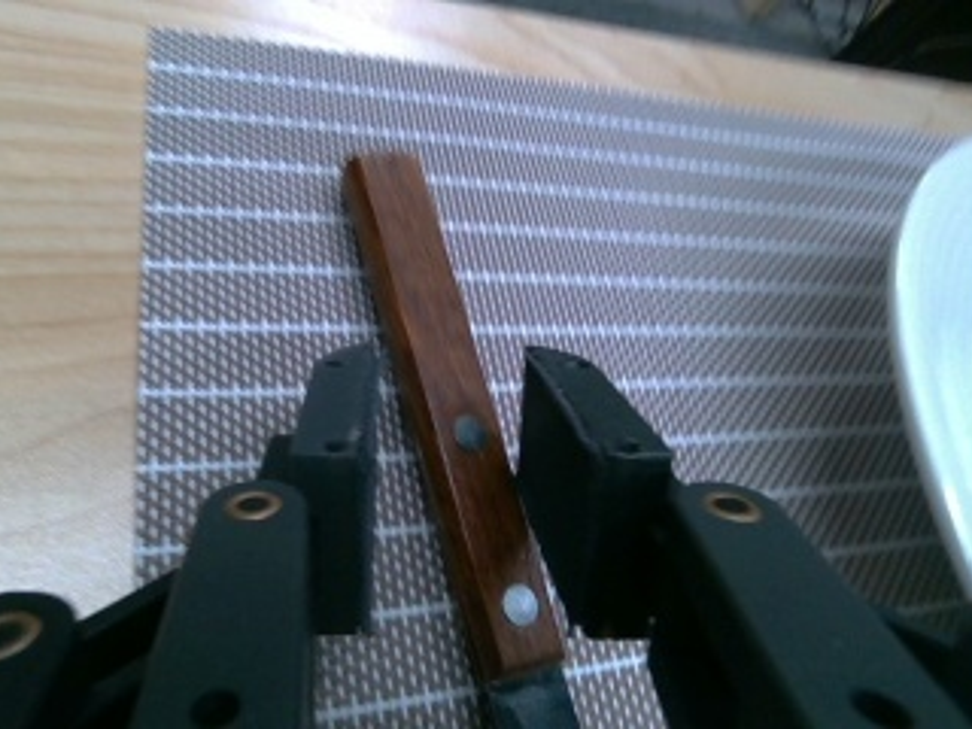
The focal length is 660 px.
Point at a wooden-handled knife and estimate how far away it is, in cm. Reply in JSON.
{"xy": [451, 423], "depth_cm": 9.7}
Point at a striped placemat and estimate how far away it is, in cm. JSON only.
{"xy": [691, 241], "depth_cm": 16.7}
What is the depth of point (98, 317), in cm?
11.6
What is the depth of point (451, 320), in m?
0.11
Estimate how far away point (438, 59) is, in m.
0.17
